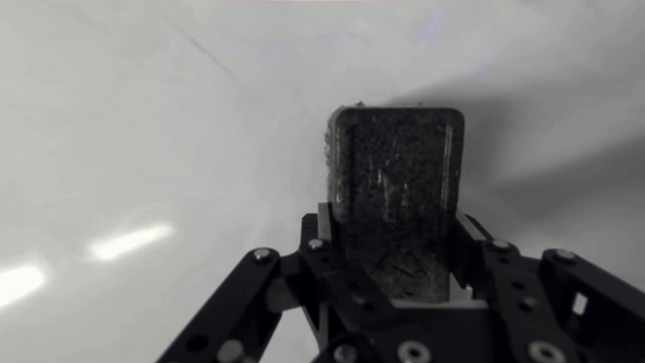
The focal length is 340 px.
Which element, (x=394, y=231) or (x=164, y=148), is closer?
(x=394, y=231)

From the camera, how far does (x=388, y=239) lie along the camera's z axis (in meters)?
0.139

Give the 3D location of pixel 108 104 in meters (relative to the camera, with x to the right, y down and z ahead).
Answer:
(-0.105, -0.039, 0.173)

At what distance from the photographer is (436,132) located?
0.438ft

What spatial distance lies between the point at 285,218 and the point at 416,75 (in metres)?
0.104

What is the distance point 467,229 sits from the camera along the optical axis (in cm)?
13.3

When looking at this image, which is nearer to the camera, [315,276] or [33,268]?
[315,276]

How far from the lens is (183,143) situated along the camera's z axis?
17.5cm

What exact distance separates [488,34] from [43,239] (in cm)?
25.2

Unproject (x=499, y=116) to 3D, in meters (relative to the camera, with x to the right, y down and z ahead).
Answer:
(0.100, -0.035, 0.189)

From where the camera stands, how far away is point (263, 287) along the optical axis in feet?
0.345

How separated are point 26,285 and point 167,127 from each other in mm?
101

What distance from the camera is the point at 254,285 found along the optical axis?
103 mm

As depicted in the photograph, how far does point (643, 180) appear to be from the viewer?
196 mm

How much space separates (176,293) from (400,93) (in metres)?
0.156

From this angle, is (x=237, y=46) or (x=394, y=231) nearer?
(x=394, y=231)

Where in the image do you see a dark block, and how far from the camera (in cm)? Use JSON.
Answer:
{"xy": [395, 162], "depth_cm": 13.5}

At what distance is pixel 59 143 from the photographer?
170mm
